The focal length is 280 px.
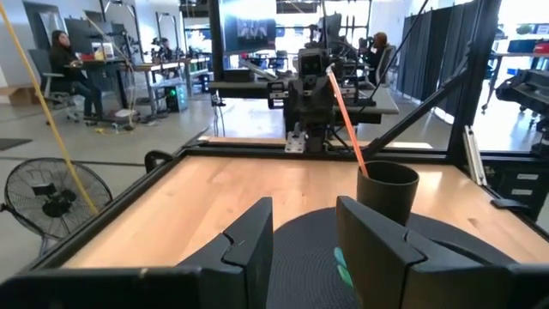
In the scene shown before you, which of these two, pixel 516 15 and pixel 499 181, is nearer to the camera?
pixel 499 181

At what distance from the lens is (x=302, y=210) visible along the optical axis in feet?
1.722

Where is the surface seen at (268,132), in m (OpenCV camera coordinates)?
(-0.092, -0.292, 3.289)

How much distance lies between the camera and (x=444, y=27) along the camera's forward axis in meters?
4.323

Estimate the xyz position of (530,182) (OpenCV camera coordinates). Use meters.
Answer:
(0.646, 0.064, 0.700)

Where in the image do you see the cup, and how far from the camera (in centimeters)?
[387,189], 33.3 centimeters

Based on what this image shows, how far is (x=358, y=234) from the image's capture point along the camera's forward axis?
85mm

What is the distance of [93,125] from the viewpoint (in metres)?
4.413

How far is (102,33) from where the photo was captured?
3947 mm

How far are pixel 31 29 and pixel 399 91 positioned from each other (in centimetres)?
666.2

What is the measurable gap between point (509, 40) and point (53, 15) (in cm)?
745.9

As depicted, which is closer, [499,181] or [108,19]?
[499,181]

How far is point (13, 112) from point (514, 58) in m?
8.655

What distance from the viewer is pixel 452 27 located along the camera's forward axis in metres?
4.179

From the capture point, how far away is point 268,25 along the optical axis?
58.26 inches

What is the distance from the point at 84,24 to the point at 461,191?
5032 mm

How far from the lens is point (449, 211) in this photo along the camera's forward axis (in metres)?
0.517

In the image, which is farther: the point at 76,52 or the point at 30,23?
the point at 30,23
